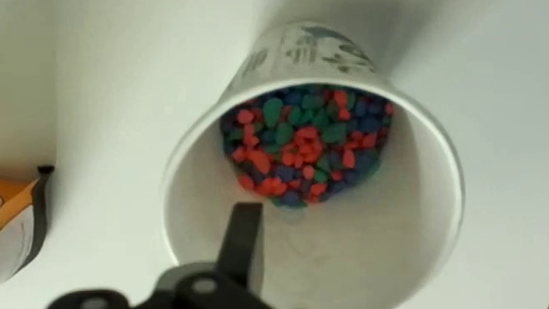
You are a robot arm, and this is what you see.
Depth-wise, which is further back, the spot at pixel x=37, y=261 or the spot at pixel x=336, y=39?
The spot at pixel x=37, y=261

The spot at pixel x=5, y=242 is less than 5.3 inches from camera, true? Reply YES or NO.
NO

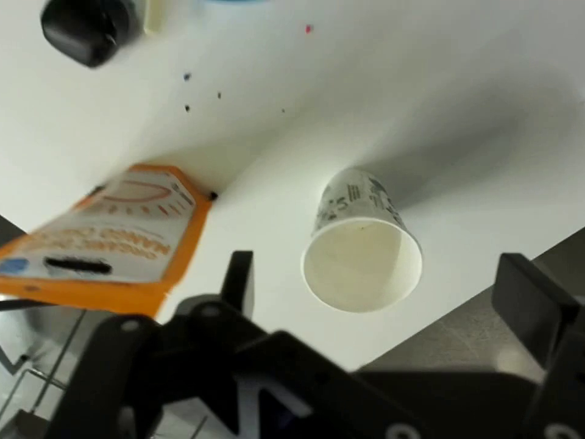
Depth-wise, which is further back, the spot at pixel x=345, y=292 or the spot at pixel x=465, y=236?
The spot at pixel x=465, y=236

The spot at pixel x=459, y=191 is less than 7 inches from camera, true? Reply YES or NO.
NO

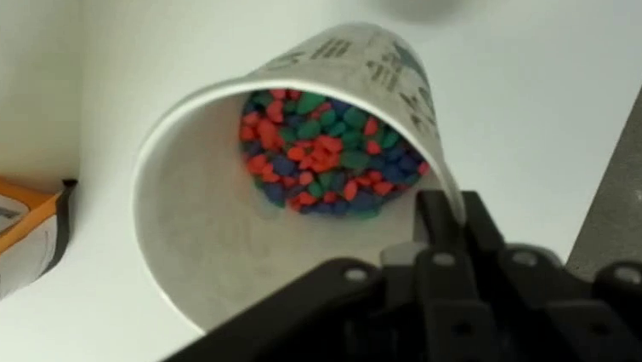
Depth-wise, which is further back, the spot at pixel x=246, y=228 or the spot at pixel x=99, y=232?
The spot at pixel x=99, y=232

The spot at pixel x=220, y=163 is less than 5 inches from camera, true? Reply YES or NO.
NO

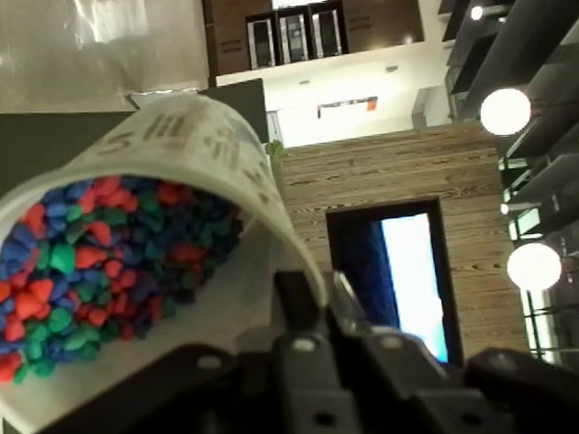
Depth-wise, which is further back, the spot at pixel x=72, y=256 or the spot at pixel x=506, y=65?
The spot at pixel x=506, y=65

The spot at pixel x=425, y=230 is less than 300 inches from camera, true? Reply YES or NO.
YES

